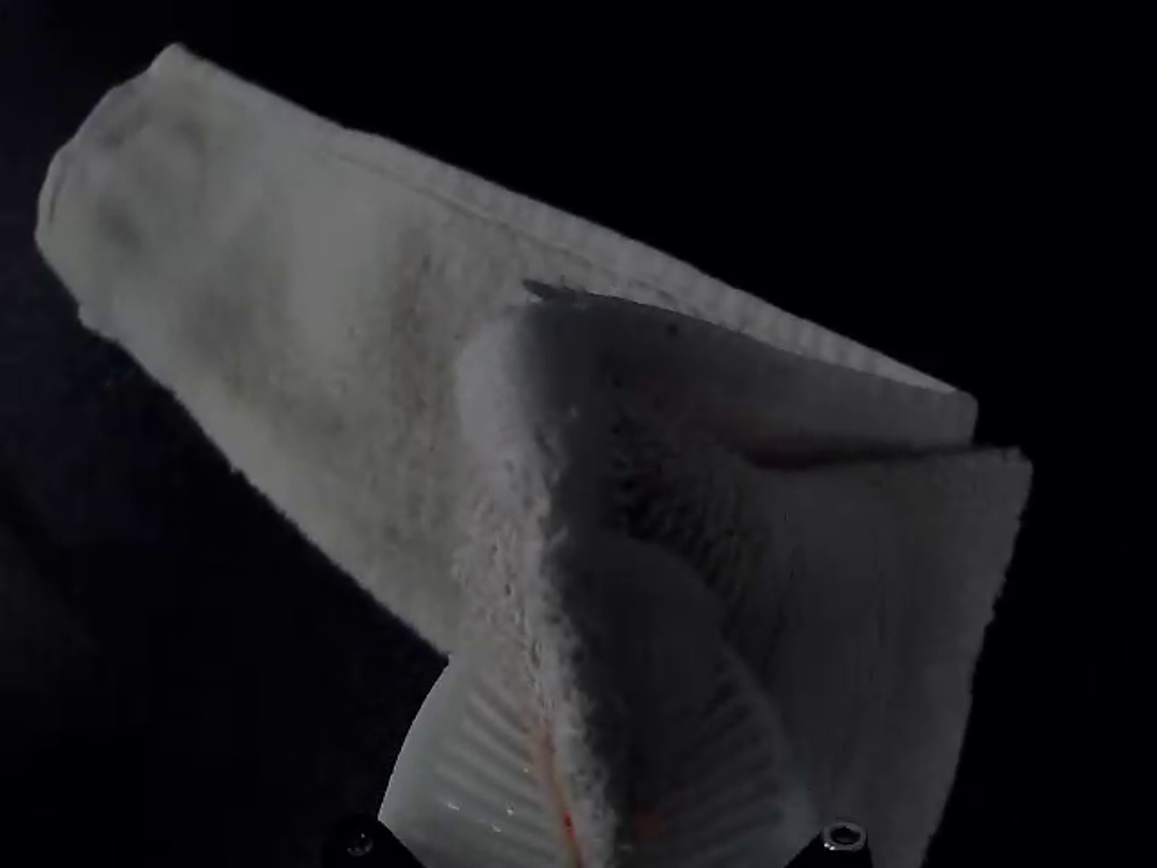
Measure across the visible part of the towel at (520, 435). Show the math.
True span ≈ 10.6 cm
Endpoints: (428, 639), (612, 234)
Apparent span = √((612 − 428)² + (639 − 234)²) = 445 px
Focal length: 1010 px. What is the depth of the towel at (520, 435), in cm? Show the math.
Distance from the camera = focal length × true span / apparent span = 1010 × 10.6 / 445 = 24.1 cm
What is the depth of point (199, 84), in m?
0.296
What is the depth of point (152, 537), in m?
0.293
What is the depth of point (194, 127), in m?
0.294
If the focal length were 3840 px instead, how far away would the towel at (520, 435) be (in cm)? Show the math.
Distance from the camera = focal length × true span / apparent span = 3840 × 10.6 / 445 = 91.5 cm
